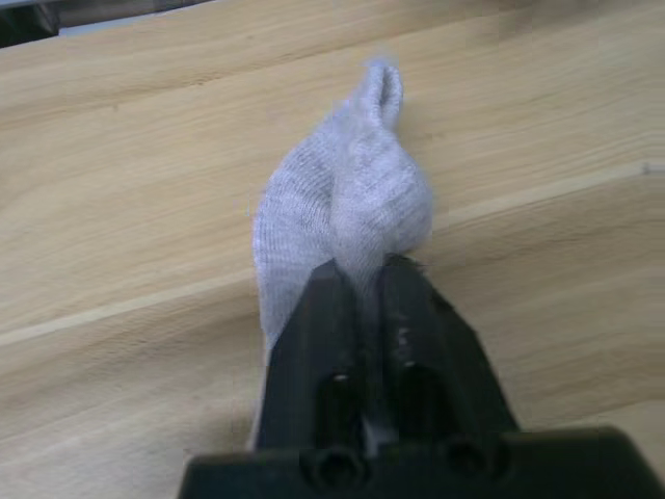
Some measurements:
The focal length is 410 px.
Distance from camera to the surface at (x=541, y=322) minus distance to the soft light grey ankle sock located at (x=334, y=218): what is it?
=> 1.1 inches
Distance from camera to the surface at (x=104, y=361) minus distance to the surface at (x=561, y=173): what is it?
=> -0.9 inches
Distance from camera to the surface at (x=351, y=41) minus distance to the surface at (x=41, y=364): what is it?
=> 2.0 inches
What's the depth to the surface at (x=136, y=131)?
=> 6.1 inches
